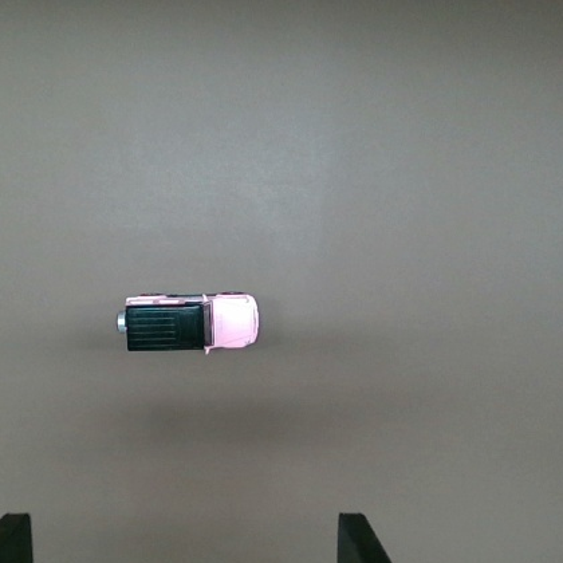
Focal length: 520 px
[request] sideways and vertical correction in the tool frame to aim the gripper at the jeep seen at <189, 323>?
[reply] 0.013 meters left, 0.044 meters up
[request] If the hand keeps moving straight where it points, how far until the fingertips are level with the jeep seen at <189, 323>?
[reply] about 0.249 meters
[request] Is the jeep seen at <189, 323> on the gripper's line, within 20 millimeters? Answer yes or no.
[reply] no
